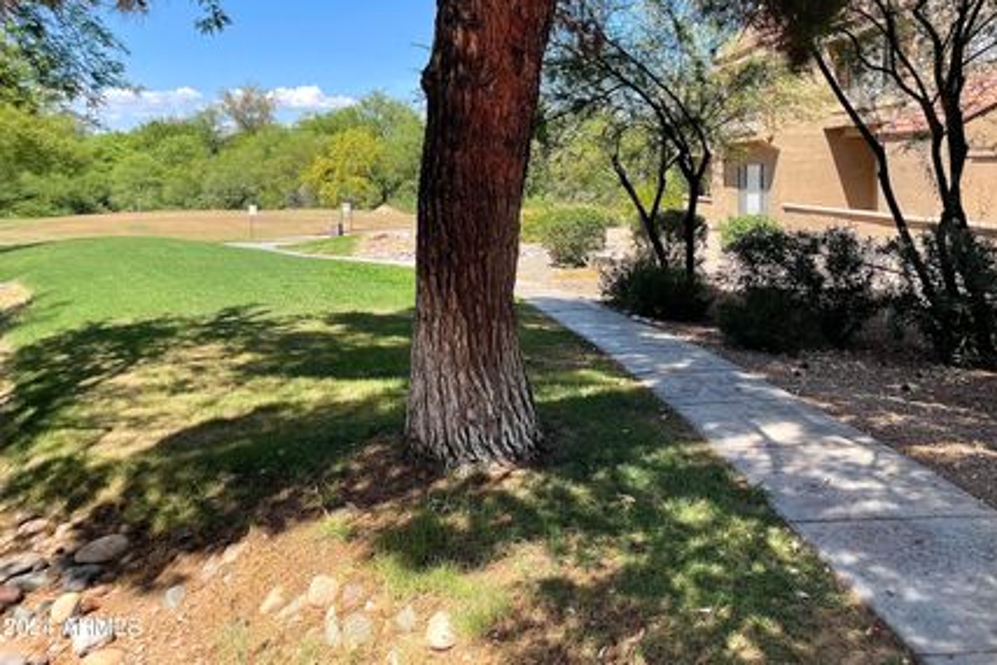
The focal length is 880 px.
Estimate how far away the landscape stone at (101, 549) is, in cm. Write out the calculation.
Edges: (73, 560), (129, 541)
True span ≈ 30.7 cm
Apparent span = √((129 − 73)² + (560 − 541)²) = 59 px
Depth = focal length × true span / apparent span = 880 × 30.7 / 59 = 457.9 cm
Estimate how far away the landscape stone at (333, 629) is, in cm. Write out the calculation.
Edges: (329, 606), (335, 647)
True span ≈ 15.9 cm
Apparent span = √((335 − 329)² + (647 − 606)²) = 41 px
Depth = focal length × true span / apparent span = 880 × 15.9 / 41 = 341.3 cm
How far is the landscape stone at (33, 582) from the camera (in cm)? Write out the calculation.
Edges: (5, 585), (52, 572)
True span ≈ 24.7 cm
Apparent span = √((52 − 5)² + (585 − 572)²) = 49 px
Depth = focal length × true span / apparent span = 880 × 24.7 / 49 = 443.6 cm
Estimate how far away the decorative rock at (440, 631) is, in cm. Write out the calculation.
Edges: (440, 611), (440, 651)
True span ≈ 14.7 cm
Apparent span = 651 − 611 = 40 px
Depth = focal length × true span / apparent span = 880 × 14.7 / 40 = 323.4 cm
